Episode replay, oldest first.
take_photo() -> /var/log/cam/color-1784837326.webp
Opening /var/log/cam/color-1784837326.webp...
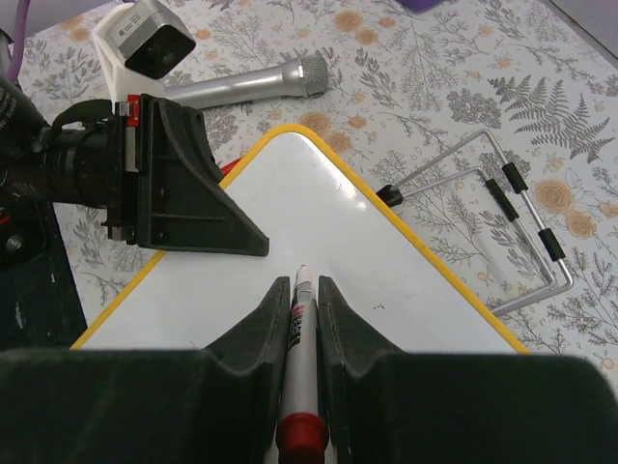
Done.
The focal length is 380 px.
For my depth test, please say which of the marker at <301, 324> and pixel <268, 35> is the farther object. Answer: pixel <268, 35>
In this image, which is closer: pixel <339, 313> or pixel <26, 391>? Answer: pixel <26, 391>
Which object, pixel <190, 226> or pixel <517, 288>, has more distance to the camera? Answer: pixel <517, 288>
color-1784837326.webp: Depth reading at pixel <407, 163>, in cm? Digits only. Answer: 44.7
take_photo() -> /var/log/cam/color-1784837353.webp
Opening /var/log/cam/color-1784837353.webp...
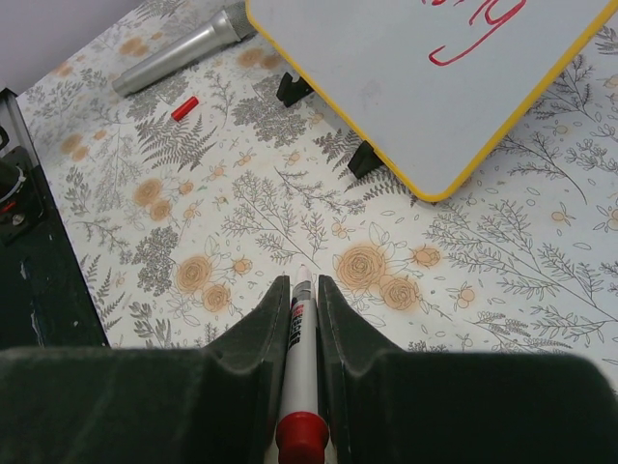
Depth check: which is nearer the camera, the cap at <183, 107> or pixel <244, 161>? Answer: pixel <244, 161>
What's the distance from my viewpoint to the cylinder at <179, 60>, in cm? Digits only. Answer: 55.5
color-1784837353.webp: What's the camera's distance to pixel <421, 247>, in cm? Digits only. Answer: 32.3
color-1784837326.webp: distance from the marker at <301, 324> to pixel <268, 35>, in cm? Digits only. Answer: 53.3
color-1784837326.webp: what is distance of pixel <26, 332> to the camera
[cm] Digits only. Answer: 41.5
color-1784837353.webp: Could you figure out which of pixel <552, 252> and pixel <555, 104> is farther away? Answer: pixel <555, 104>
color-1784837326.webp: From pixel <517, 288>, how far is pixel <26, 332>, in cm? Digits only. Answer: 52.9
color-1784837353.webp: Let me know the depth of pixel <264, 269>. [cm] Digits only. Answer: 36.2
